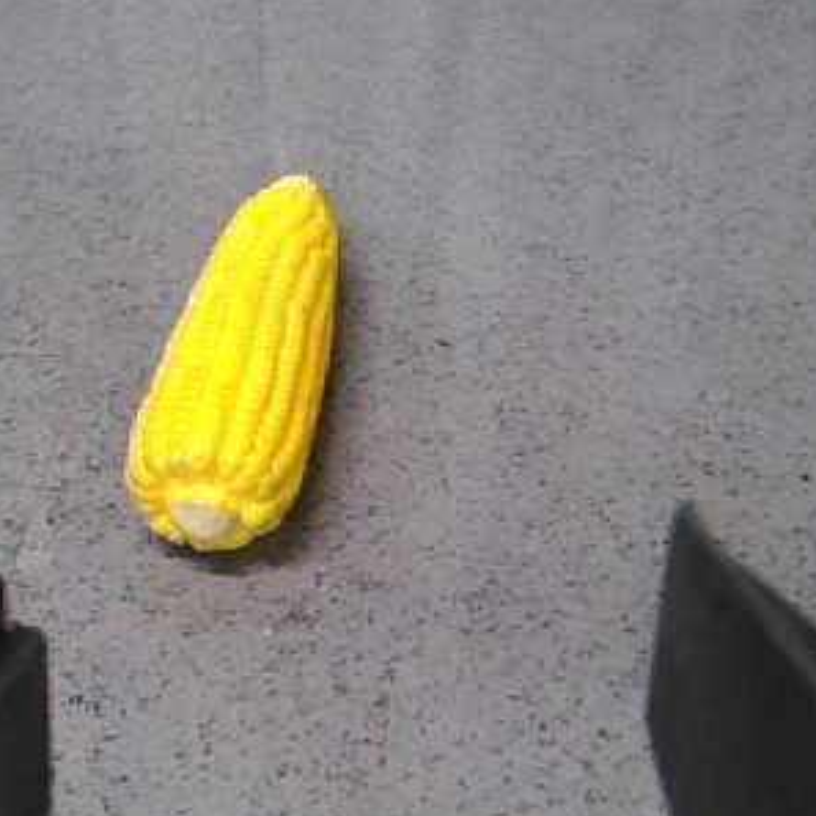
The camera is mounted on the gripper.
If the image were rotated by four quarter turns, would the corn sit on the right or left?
Left.
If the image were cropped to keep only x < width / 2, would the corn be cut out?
No.
